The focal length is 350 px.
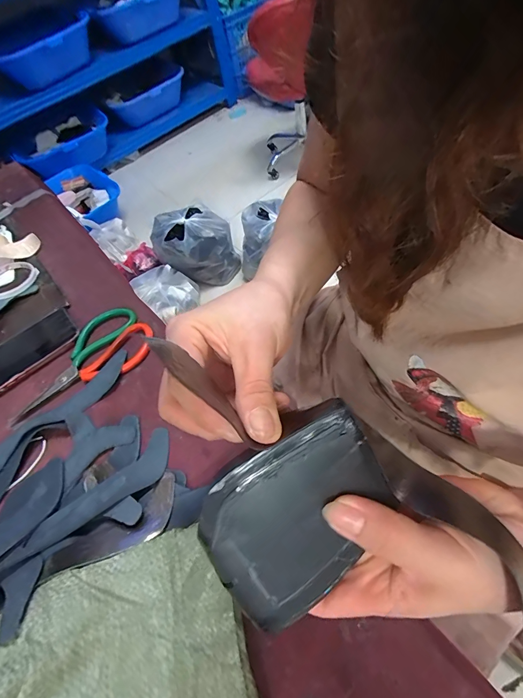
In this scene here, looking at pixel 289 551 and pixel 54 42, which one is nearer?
pixel 289 551

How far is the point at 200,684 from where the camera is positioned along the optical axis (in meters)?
0.249

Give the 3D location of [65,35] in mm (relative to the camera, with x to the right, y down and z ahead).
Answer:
(-910, -1455, 1606)

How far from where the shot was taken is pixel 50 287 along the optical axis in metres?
0.538

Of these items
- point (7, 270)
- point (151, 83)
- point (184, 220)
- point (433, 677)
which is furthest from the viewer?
point (151, 83)

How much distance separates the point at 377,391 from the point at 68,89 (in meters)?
2.289

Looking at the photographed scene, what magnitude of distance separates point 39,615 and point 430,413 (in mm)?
348

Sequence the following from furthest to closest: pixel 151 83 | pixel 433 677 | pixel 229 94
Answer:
pixel 229 94 → pixel 151 83 → pixel 433 677

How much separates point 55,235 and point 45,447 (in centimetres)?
41.2

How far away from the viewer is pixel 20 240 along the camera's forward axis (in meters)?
0.584

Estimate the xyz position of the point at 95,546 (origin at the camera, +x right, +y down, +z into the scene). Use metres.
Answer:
(-0.149, 0.177, 0.309)

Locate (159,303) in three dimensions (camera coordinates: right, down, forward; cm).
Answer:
(-36.6, -16.4, 124.0)

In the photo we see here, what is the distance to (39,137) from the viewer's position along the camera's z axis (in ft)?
6.398

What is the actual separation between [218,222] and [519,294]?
130.2cm

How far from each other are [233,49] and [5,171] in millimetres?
1959

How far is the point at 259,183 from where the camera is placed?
6.609ft

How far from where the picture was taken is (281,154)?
171.6 centimetres

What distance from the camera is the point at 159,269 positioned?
132.6 cm

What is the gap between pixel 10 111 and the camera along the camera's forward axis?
64.01 inches

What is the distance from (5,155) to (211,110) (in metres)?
1.249

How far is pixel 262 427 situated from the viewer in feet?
0.561

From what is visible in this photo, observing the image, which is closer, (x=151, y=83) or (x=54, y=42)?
(x=54, y=42)

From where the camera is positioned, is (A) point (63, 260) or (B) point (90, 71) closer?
(A) point (63, 260)
